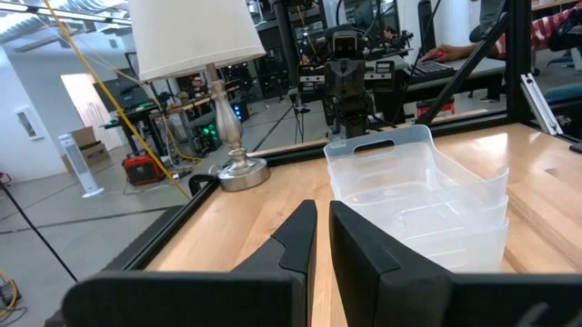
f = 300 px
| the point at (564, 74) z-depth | 3122 mm. |
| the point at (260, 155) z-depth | 855 mm. |
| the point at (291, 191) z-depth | 622 mm. |
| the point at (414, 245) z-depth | 237 mm. |
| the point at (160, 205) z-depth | 3190 mm. |
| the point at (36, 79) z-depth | 4922 mm. |
